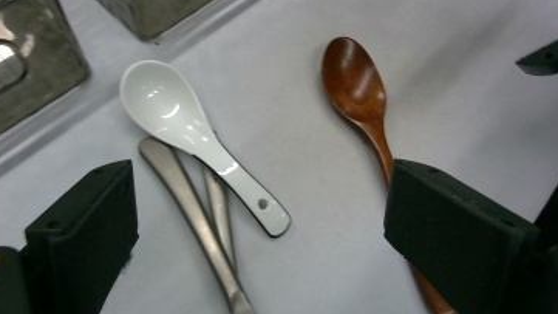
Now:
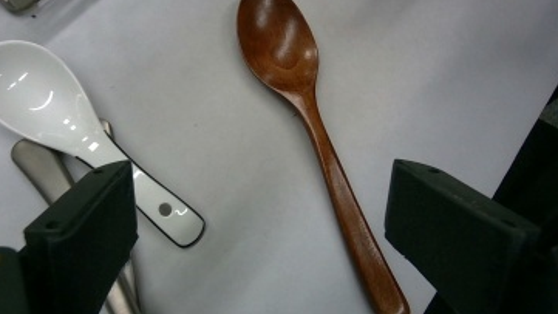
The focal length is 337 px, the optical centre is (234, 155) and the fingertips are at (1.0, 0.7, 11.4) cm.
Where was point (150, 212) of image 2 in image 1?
[252, 205]
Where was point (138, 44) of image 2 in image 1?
[239, 73]
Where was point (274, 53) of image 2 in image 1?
[349, 91]
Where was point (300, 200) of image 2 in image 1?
[367, 211]
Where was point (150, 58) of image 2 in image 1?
[248, 85]
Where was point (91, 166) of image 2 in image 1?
[207, 164]
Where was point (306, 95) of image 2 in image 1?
[376, 126]
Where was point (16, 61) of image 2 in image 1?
[154, 77]
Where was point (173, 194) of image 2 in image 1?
[269, 192]
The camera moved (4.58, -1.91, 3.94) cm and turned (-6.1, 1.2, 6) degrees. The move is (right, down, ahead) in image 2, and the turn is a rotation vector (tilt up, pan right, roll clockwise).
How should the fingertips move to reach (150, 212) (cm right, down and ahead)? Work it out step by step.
Same point in image 1: (252, 205)
Lens distortion: small
Corrected for the turn = (252, 205) rotated by (6.1, -1.2, -6) degrees = (248, 167)
Shift in x = 248 - 150 = 98 px
Pixels from centre = 248 - 234 = 14 px
Depth = (focal length × move right - pixels from centre × move ahead) / shift = (337 × 4.58 - 14 × 3.94) / 98 = (1543.46 - 55.16) / 98 = 1488.3 / 98 = 15.2 cm
Right of the camera = (x - centre x) × depth / focal length = (150 - 234) × 15.2 / 337 = -3.8 cm
Down from the camera = (y - centre y) × depth / focal length = (212 - 155) × 15.2 / 337 = 2.6 cm
From the fingertips = (right, down, depth) - fingertips = (-3.8, 2.6, 15.2) - (1.0, 0.7, 11.4) = (-4.8, 1.9, 3.8) cm
Between the fingers? no
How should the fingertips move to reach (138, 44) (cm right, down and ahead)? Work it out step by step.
Same point in image 1: (239, 73)
Lens distortion: small
Corrected for the turn = (239, 73) rotated by (6.1, -1.2, -6) degrees = (221, 34)
Shift in x = 221 - 138 = 83 px
Pixels from centre = 221 - 234 = -13 px
Depth = (focal length × move right - pixels from centre × move ahead) / shift = (337 × 4.58 - (-13) × 3.94) / 83 = (1543.46 - (-51.22)) / 83 = 1594.68 / 83 = 19.2 cm
Right of the camera = (x - centre x) × depth / focal length = (138 - 234) × 19.2 / 337 = -5.5 cm
Down from the camera = (y - centre y) × depth / focal length = (44 - 155) × 19.2 / 337 = -6.3 cm
From the fingertips = (right, down, depth) - fingertips = (-5.5, -6.3, 19.2) - (1.0, 0.7, 11.4) = (-6.5, -7.0, 7.8) cm
Between the fingers? no
